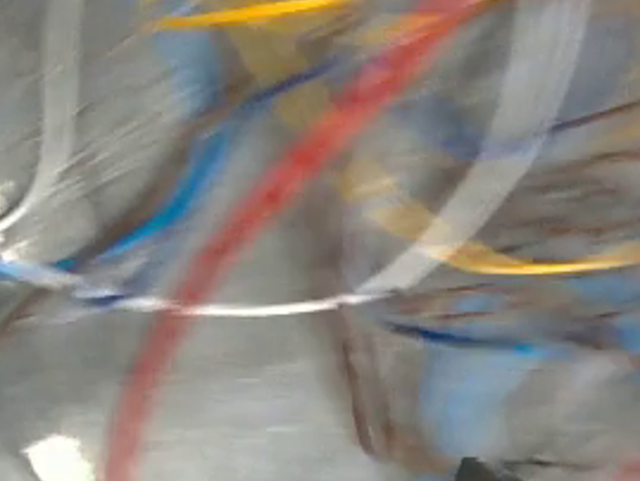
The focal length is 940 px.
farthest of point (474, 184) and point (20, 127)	point (474, 184)
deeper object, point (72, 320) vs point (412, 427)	point (412, 427)
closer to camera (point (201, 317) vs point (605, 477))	point (201, 317)
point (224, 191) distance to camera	19 centimetres
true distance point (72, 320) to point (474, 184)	10 centimetres
